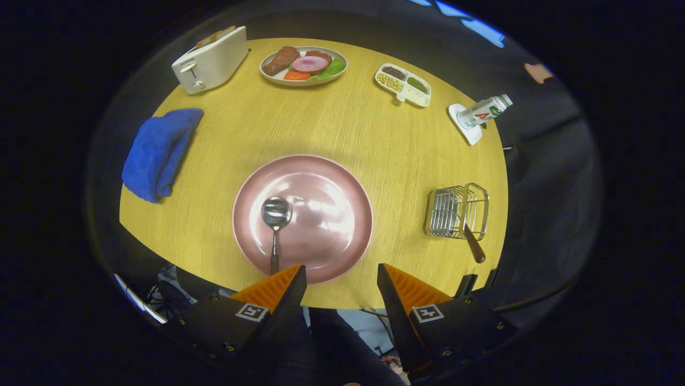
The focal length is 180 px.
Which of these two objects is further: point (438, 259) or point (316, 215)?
point (438, 259)

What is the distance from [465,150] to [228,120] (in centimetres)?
58.9

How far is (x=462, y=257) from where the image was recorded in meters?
0.354

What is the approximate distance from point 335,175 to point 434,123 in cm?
33.0

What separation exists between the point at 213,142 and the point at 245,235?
205 mm

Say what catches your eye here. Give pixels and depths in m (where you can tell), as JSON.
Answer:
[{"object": "wire cutlery holder", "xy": [459, 212]}, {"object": "small bottle", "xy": [484, 111]}, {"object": "brown-handled utensil", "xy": [474, 244], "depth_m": 0.182}, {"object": "white toaster", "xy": [211, 60]}, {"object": "blue cloth", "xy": [159, 153]}, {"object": "pink plate", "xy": [332, 188], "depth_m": 0.274}]

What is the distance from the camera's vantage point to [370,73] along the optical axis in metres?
0.348

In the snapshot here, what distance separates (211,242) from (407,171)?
389 millimetres

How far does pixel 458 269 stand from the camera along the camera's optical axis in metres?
0.348

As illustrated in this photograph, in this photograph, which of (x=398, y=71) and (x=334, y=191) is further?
(x=398, y=71)

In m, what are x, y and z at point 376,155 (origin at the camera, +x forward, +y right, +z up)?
(0.315, 0.055, 0.096)

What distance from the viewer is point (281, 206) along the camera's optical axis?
0.241 meters

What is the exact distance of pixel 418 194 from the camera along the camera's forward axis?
33.1 centimetres

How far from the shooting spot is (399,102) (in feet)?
1.166

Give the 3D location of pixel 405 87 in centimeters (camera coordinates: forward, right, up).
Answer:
(35.3, 15.6, 34.0)

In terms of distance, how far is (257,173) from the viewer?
0.744 ft

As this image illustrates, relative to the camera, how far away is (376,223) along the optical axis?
297 millimetres

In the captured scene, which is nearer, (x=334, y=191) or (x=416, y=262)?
(x=334, y=191)
